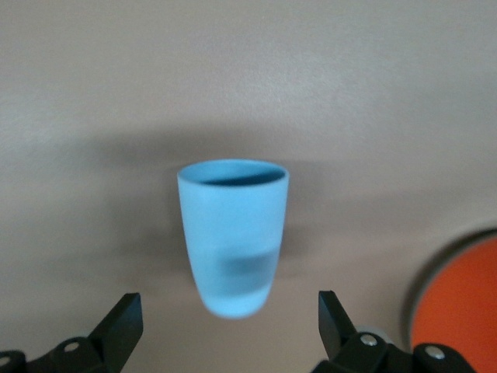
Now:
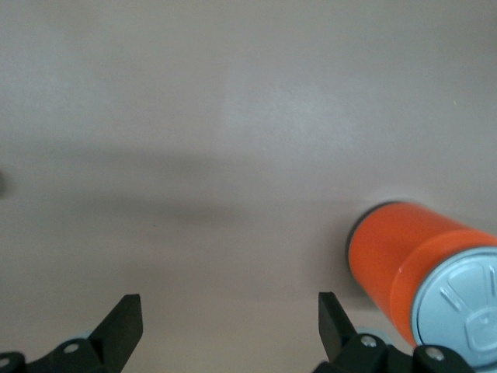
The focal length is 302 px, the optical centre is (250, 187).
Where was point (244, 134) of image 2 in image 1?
[143, 183]
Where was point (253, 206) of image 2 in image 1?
[204, 308]
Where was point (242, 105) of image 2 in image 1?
[121, 128]
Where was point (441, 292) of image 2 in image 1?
out of view
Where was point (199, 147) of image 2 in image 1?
[67, 229]
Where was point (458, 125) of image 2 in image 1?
out of view
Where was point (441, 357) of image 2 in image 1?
on the gripper
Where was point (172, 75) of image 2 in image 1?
out of view
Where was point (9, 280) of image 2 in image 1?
out of view
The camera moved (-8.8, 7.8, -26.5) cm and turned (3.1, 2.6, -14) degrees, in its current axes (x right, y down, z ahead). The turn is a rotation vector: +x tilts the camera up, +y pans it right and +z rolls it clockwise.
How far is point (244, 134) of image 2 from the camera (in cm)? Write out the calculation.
Same point in image 1: (143, 183)
Lens distortion: small
With the camera's turn undone = (143, 183) rotated by (-3.1, -2.6, 14) degrees = (130, 171)
Disparity in x = 130 - 244 = -114 px
Pixels from centre = 130 - 250 = -120 px
Depth = (focal length * move right - pixels from centre * move ahead) / disparity = (302 * (-8.8) - (-120) * (-26.5)) / (-114) = (-2657.6 - 3180) / (-114) = -5837.6 / (-114) = 51.2 cm
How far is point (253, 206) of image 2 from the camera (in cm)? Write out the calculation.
Same point in image 1: (204, 308)
Lens distortion: small
With the camera's turn undone = (204, 308) rotated by (-3.1, -2.6, 14) degrees = (158, 312)
Disparity in y = 312 - 206 = 106 px
Pixels from centre = 312 - 187 = 125 px
Depth = (focal length * move down - pixels from centre * move ahead) / disparity = (302 * 7.8 - 125 * (-26.5)) / 106 = (2355.6 - (-3312.5)) / 106 = 5668.1 / 106 = 53.5 cm
